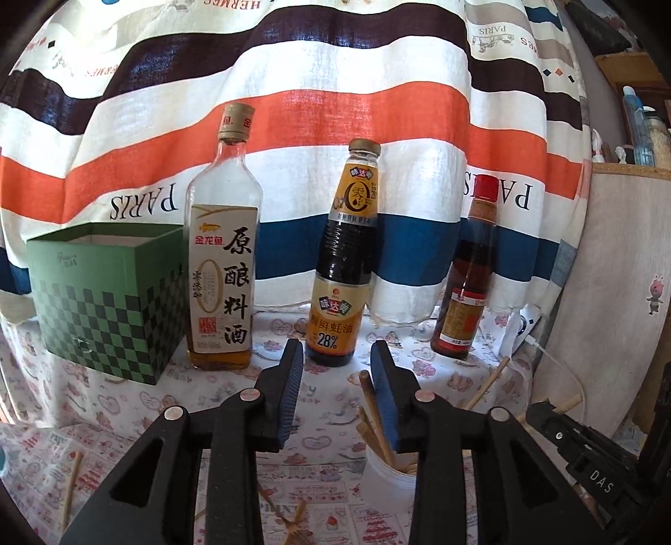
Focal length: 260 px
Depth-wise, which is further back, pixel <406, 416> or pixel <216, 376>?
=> Pixel <216, 376>.
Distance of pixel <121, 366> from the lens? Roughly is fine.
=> 173 mm.
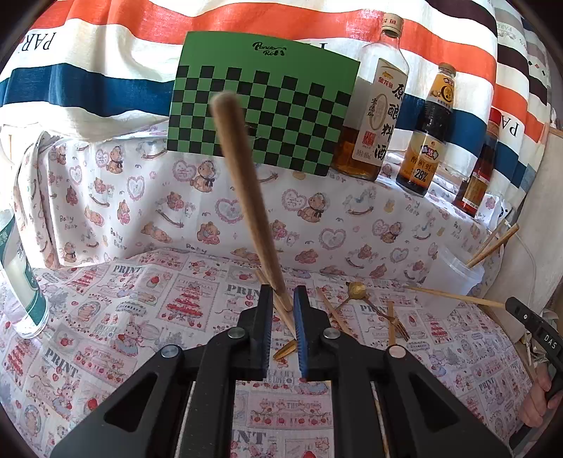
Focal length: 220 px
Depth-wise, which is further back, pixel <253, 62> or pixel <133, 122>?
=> Pixel <133, 122>.
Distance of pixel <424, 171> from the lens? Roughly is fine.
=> 276 mm.
